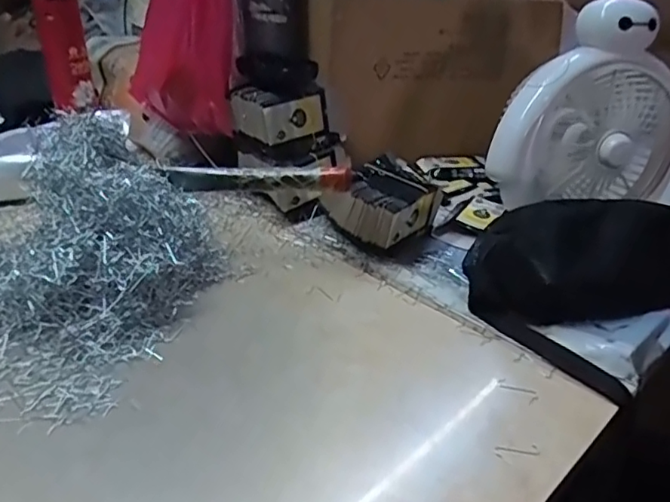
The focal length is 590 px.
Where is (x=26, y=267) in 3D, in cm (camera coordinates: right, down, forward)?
(-27.8, 1.5, 53.2)

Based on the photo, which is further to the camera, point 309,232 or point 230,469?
point 309,232

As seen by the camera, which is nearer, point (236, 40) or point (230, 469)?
point (230, 469)

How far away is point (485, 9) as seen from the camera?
769 mm

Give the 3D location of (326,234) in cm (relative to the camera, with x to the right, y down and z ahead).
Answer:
(-1.1, -2.0, 71.3)

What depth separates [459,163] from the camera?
34.76 inches

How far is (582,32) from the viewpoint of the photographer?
0.657 meters

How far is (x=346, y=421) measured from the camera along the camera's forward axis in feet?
1.482

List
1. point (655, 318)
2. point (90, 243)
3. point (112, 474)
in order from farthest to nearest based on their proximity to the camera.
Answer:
point (655, 318), point (90, 243), point (112, 474)

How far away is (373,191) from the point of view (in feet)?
2.181

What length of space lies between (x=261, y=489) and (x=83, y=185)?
32.7 centimetres

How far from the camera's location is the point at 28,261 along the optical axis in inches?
20.99

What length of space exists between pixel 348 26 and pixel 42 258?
0.508 metres

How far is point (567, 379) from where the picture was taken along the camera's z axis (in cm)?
51.5

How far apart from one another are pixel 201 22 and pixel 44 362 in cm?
45.2

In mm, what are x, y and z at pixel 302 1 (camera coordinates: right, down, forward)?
(-45, -341, 806)

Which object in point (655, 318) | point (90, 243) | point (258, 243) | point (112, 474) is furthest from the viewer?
point (258, 243)

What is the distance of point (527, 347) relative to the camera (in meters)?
0.543

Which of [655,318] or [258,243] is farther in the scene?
[258,243]

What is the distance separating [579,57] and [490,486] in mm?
478

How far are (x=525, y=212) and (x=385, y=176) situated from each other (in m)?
0.181

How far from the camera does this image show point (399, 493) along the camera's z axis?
40.7cm

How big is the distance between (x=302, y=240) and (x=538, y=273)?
0.892 ft
